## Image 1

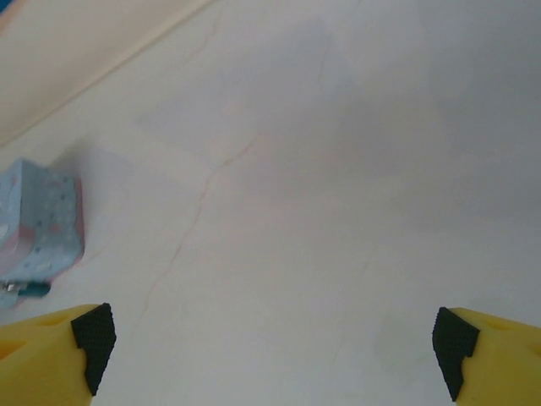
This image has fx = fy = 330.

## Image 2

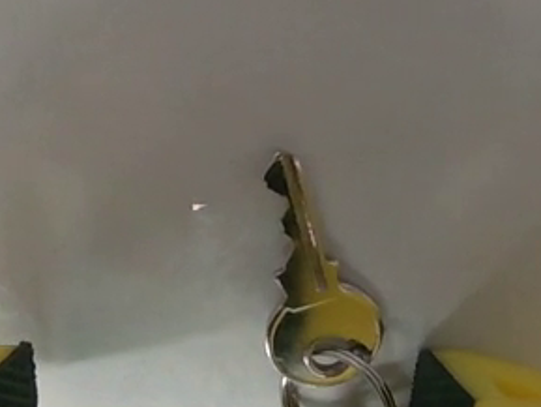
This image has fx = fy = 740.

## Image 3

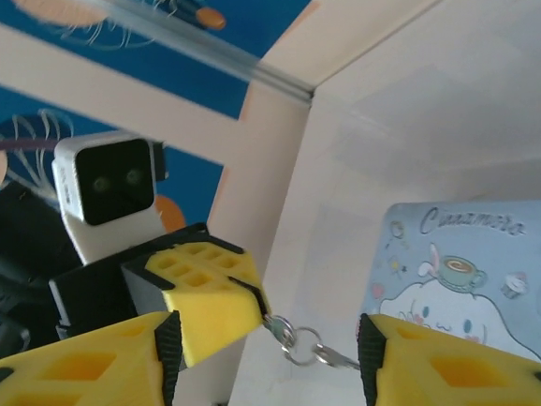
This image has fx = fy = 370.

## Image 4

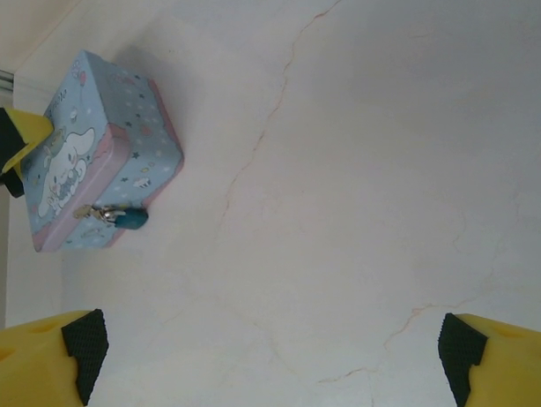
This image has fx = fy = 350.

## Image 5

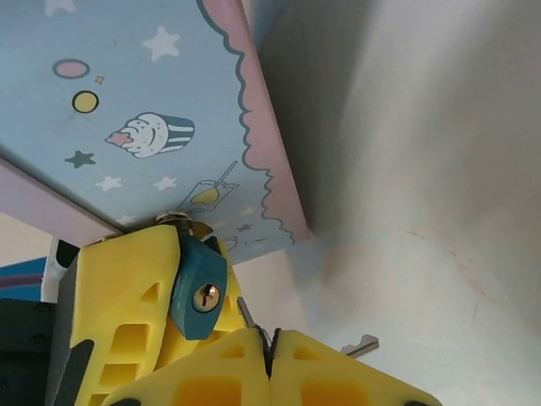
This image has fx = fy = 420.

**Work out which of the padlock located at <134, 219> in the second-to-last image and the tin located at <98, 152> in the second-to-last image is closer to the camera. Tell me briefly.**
Going with the tin.

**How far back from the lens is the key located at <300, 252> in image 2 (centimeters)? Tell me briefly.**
Its depth is about 8.6 cm.

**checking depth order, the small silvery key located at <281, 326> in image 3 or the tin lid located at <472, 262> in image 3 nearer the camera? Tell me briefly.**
The small silvery key is closest.

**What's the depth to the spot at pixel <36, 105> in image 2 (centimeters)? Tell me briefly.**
The depth is 8.1 cm.

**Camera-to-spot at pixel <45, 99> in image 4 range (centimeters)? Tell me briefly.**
Its depth is about 56.4 cm.

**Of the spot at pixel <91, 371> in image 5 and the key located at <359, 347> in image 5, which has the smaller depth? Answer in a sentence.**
The closer one is the spot at pixel <91, 371> in image 5.

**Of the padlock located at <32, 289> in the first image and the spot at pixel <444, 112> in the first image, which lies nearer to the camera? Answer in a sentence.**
The spot at pixel <444, 112> in the first image is the nearer one.

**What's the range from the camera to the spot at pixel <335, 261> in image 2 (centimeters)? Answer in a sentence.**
The spot at pixel <335, 261> in image 2 sits about 8.7 cm away.

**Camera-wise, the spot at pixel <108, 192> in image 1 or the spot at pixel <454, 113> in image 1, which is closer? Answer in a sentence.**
The nearer one is the spot at pixel <454, 113> in image 1.

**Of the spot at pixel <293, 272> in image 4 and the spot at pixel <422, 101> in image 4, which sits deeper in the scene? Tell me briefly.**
The spot at pixel <293, 272> in image 4 is further away.

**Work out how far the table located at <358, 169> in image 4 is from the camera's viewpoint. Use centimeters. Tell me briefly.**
Roughly 22.6 cm.

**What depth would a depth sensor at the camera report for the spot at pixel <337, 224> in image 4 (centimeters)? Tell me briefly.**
Roughly 23.1 cm.

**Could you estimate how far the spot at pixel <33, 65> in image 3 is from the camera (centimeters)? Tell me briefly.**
Its depth is about 68.2 cm.

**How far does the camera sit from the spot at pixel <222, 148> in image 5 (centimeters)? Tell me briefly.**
That's 11.9 cm.

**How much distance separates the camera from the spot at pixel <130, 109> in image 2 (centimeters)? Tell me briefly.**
Somewhere near 8.0 cm.

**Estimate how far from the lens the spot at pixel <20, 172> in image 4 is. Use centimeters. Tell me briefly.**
Depth: 39.2 cm.

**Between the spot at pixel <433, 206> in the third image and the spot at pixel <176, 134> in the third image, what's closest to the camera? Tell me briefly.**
It's the spot at pixel <433, 206> in the third image.

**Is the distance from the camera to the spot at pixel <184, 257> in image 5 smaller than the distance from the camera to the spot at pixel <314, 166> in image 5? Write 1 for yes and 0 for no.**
1

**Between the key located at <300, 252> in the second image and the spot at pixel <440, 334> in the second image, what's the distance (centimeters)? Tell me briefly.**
About 2.0 cm, straight-line.

